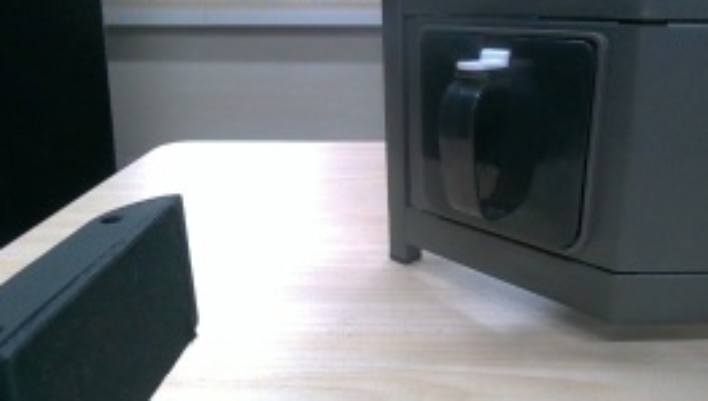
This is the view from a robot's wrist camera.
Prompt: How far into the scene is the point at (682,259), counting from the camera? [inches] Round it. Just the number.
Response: 6

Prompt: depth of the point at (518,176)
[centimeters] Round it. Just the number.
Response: 15

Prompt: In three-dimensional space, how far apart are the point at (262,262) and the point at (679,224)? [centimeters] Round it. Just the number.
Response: 14

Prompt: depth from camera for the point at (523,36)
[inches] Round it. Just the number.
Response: 6

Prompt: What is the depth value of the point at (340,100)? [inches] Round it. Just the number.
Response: 64

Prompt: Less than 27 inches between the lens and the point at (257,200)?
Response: yes

